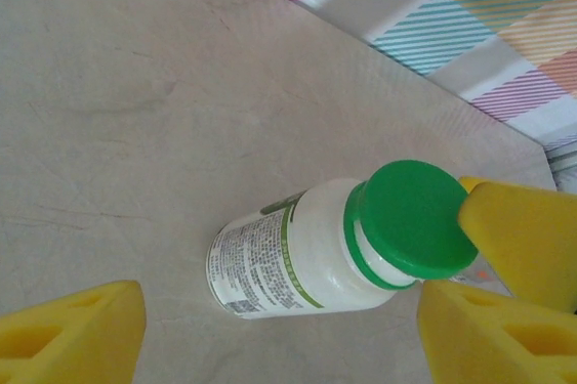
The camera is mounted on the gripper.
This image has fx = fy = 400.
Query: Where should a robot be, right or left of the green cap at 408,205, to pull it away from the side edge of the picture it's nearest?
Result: Left
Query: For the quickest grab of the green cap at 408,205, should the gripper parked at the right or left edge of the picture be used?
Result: Right
